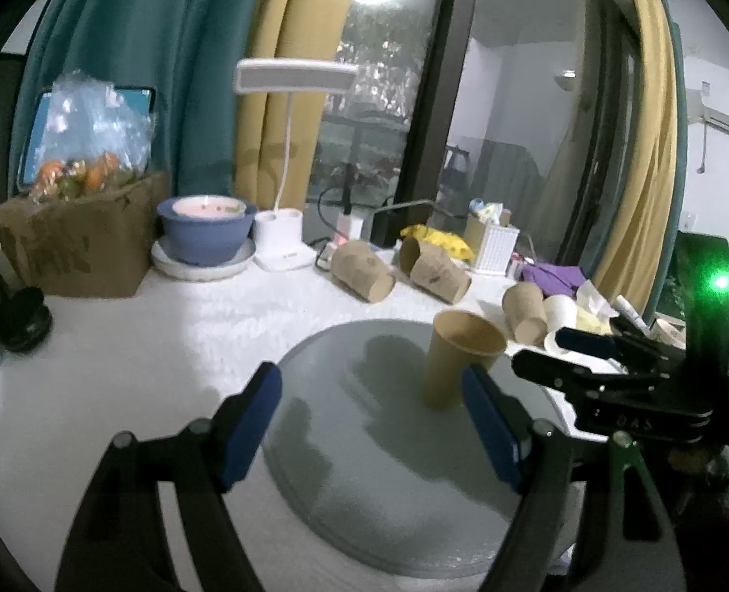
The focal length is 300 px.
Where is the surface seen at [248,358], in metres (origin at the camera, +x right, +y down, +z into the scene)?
(-0.116, 0.063, 0.277)

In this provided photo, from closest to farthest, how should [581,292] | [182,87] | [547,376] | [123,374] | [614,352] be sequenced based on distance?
[547,376] < [614,352] < [123,374] < [182,87] < [581,292]

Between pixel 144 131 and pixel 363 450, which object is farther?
pixel 144 131

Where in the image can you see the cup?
(460,361)

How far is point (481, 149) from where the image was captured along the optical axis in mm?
727

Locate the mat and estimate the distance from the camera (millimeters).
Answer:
(352, 453), 205 millimeters

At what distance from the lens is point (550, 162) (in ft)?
2.877

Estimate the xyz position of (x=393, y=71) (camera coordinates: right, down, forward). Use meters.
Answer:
(0.066, -0.527, 0.543)

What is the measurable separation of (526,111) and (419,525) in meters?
1.055

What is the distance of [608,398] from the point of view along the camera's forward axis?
0.098m

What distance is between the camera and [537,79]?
655 millimetres

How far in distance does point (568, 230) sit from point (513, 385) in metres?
1.156

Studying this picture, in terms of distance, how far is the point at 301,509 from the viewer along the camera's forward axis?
0.507 ft

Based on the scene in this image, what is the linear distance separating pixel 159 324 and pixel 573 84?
144.2 cm

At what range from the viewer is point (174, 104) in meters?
0.357

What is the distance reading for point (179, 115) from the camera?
0.372 meters

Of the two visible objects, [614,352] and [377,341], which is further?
[377,341]

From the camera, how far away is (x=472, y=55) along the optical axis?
54.7 cm

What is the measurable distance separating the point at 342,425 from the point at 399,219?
0.436 metres
